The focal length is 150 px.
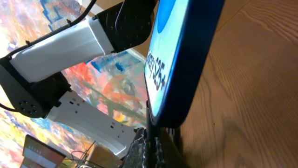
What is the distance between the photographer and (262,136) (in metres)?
0.292

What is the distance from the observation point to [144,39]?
20.5 centimetres

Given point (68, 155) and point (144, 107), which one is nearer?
point (144, 107)

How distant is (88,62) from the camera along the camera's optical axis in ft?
3.161

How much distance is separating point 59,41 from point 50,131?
1.597 m

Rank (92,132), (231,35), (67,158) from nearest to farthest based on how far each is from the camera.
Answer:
1. (92,132)
2. (231,35)
3. (67,158)

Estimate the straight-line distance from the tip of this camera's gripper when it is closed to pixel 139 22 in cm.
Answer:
14.8

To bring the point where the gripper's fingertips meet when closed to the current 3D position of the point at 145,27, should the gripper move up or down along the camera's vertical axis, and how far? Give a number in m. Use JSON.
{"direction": "up", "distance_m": 0.107}

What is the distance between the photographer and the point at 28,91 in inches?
10.26

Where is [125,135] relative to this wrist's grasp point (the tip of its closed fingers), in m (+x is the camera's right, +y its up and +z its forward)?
(-0.054, -0.092, 0.277)

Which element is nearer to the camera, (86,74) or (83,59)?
(83,59)

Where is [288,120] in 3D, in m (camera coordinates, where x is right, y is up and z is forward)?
(0.255, -0.068, 0.272)

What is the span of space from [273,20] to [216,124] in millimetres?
357

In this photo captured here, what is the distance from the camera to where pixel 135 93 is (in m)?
1.051

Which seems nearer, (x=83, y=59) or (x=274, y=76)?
(x=83, y=59)

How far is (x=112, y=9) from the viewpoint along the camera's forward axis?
7.56 inches

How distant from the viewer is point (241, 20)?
0.593 meters

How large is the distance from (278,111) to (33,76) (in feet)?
1.510

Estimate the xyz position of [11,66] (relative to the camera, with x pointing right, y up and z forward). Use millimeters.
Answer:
(-222, 27, 244)

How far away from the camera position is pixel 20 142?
165.8 cm

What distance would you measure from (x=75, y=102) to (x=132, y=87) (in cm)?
70.0

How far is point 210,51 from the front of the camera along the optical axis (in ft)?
2.162

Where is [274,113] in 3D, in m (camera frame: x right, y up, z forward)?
(0.253, -0.060, 0.298)

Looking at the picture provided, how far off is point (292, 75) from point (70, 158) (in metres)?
1.686

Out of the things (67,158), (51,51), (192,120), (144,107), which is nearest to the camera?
(51,51)

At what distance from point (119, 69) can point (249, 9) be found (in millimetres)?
722

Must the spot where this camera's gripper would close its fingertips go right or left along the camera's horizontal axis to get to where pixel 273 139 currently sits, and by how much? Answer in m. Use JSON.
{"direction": "right", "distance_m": 0.230}
